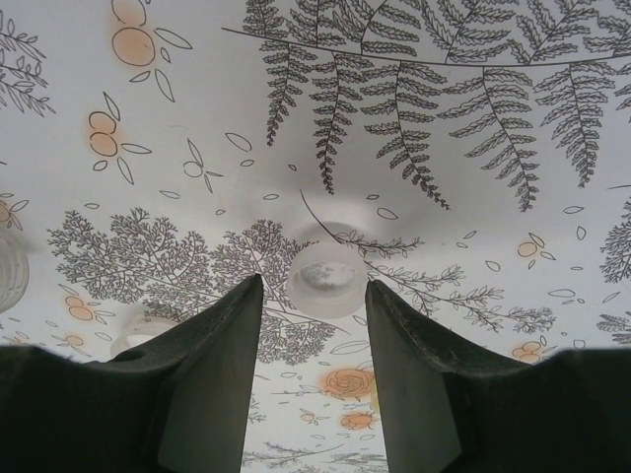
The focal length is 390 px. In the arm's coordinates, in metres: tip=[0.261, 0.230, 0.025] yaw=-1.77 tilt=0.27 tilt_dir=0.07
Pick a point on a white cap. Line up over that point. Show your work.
White cap: at (325, 278)
Going straight down, the gripper lands at: (315, 267)
Error right in the picture ≈ 0.004 m
Error up in the picture ≈ -0.006 m
Picture right, in the arm's axes = (cos(yaw), sin(yaw)) = (cos(-1.77), sin(-1.77)) = (-0.198, -0.980)
Picture up, in the arm's axes = (-sin(yaw), cos(yaw)) = (0.980, -0.198)
Move = error right × picture right + error up × picture up = 0.004 × (-0.198, -0.980) + (-0.006) × (0.980, -0.198) = (-0.007, -0.003) m
New position = tip + move = (0.261, 0.230) + (-0.007, -0.003) = (0.254, 0.227) m
Distance to move = √((-0.007)² + (-0.003)²) = 0.008 m
Lined up to begin with (within 0.02 m)? 0.008 < 0.02, so yes
